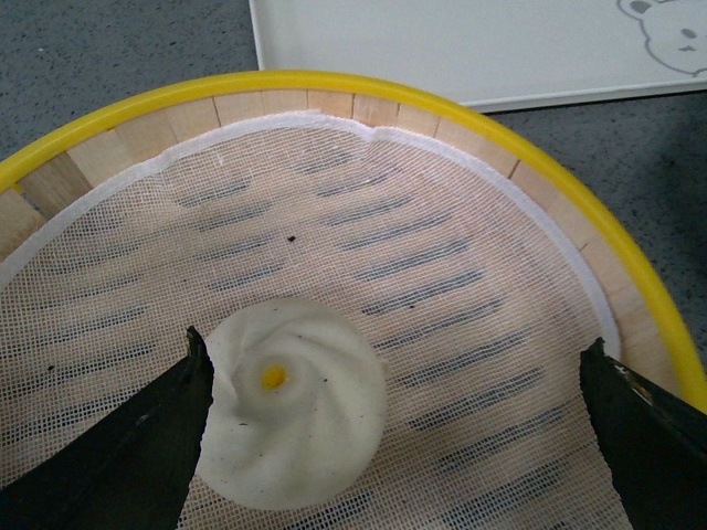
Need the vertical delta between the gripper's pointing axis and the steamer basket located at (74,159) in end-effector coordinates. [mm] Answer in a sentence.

In tool coordinates, the vertical delta from the gripper's pointing axis to the steamer basket is 29 mm up.

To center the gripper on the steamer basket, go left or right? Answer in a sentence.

For alignment with the steamer basket, the direction of travel is left.

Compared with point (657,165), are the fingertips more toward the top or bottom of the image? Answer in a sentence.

The fingertips are nearer the bottom of the image than point (657,165).

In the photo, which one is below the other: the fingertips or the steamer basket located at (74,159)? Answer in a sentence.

The fingertips appear below the steamer basket located at (74,159) in the photo.

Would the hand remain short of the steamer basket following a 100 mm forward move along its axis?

no

